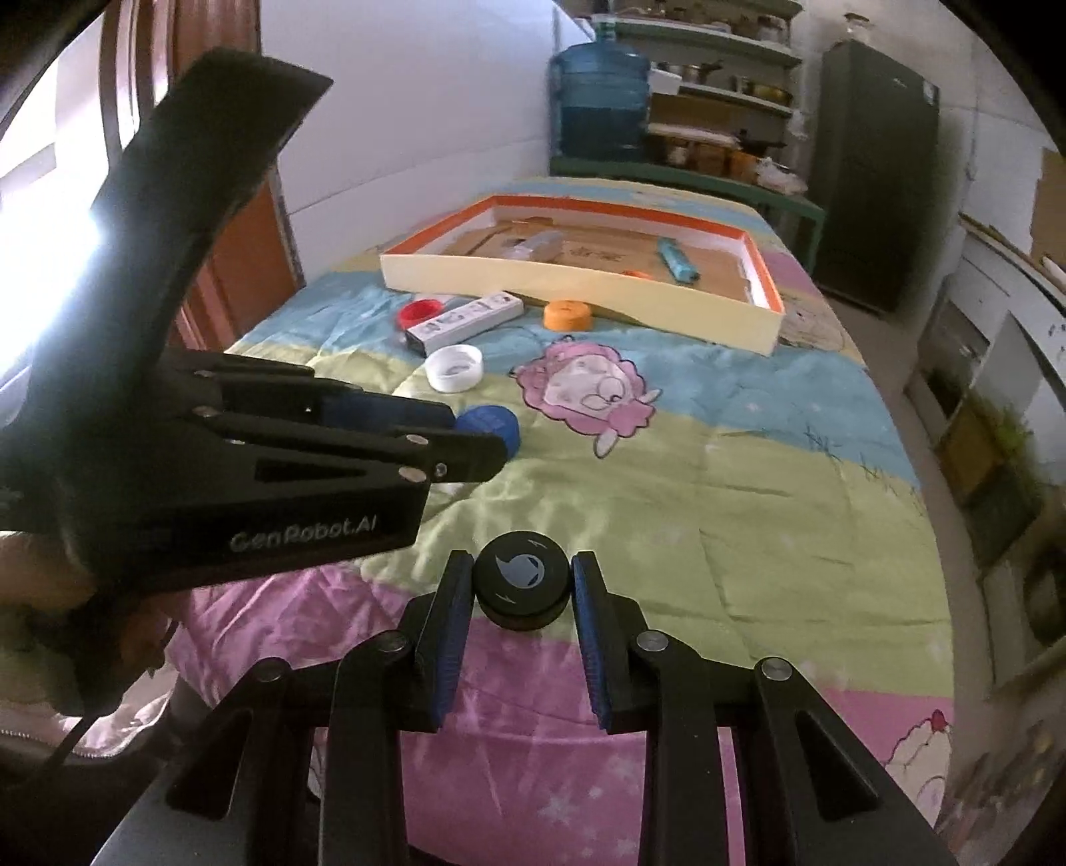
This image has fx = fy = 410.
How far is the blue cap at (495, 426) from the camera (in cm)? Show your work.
Real size ≈ 2.6 cm
Edge pixels: (465, 410), (520, 440)
Apparent size = √((520 - 465)² + (440 - 410)²) = 63 px
Distance from the camera = focal length × real size / apparent size = 410 × 2.6 / 63 = 16.9 cm
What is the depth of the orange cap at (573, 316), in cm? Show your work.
Real size ≈ 3.0 cm
Edge pixels: (543, 316), (591, 316)
Apparent size = 591 - 543 = 48 px
Distance from the camera = focal length × real size / apparent size = 410 × 3.0 / 48 = 25.6 cm
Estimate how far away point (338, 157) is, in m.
0.313
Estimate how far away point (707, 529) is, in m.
0.150
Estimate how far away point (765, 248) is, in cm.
42.4
